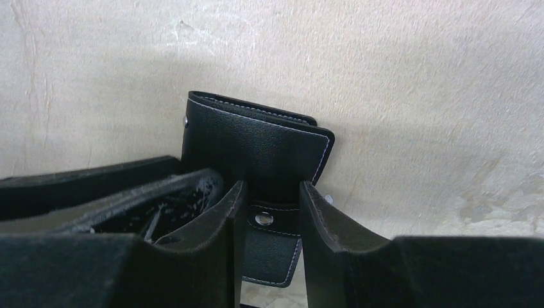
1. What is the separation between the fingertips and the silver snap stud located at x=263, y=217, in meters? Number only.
0.018
